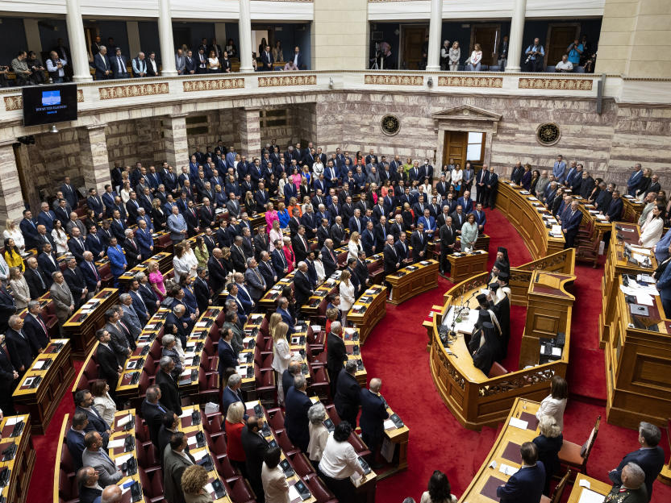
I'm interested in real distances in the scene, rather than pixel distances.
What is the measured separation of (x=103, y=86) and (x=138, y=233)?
644cm

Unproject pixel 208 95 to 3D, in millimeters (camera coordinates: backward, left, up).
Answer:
(-19784, 4690, 5757)

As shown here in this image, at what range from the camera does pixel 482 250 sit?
1516cm

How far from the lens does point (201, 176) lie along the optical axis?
1790 centimetres

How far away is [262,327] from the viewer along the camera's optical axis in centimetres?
1007

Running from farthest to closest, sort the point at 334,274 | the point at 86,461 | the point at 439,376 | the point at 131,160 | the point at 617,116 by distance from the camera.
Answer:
the point at 131,160
the point at 617,116
the point at 334,274
the point at 439,376
the point at 86,461

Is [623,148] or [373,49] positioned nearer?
[623,148]

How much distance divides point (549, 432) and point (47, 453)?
6813mm

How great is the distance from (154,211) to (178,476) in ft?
33.8

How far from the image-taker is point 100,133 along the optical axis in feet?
54.6

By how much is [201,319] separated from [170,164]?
34.8 ft

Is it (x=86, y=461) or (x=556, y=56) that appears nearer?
(x=86, y=461)

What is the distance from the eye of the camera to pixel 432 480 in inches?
200

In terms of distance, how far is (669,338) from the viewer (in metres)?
6.94

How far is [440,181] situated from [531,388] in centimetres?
1040

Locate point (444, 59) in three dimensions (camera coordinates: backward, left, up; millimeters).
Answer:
(-23288, -4684, 8260)

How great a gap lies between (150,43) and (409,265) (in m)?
14.9

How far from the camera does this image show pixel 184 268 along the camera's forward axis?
1167 centimetres

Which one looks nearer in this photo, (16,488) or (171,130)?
(16,488)

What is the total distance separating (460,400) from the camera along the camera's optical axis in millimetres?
8769

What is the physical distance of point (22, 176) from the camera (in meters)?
17.3

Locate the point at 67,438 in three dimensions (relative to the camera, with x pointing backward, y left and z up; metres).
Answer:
(-6.28, 3.16, -2.21)

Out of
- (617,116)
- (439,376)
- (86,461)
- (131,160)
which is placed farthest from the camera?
(131,160)
